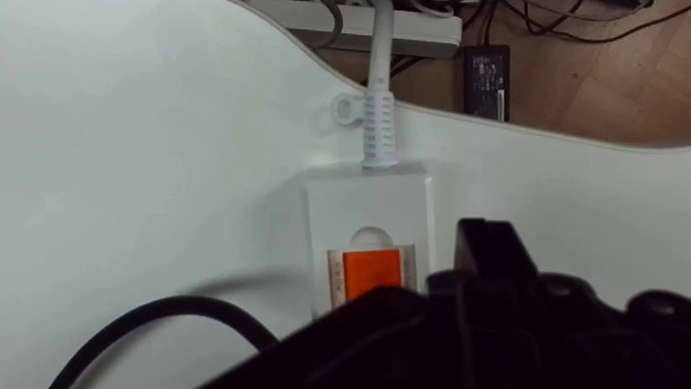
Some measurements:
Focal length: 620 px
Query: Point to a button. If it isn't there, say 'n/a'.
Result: column 372, row 271
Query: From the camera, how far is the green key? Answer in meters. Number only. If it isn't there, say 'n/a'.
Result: n/a
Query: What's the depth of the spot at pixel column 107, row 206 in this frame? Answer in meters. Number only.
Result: 0.271
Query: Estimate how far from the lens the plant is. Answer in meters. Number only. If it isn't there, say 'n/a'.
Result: n/a
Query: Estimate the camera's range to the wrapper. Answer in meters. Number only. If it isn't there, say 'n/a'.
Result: n/a
